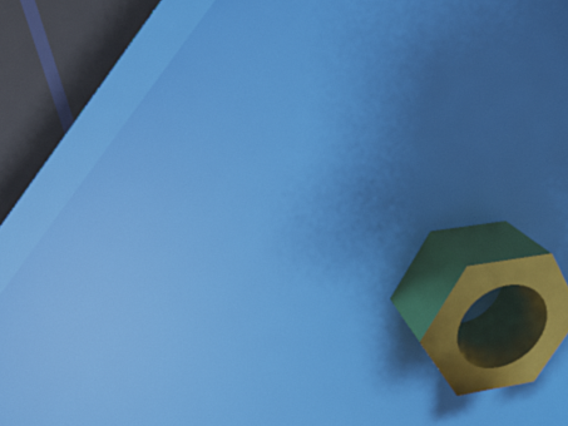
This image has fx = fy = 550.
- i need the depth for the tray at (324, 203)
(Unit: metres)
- Around 0.116 m
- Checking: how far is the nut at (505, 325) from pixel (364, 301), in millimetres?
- Around 34 mm
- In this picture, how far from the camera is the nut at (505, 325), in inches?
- Around 5.1 in
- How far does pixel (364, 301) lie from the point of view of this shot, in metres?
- Around 0.127 m
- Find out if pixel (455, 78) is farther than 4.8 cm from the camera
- Yes
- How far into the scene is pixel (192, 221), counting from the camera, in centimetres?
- Around 11.2 cm
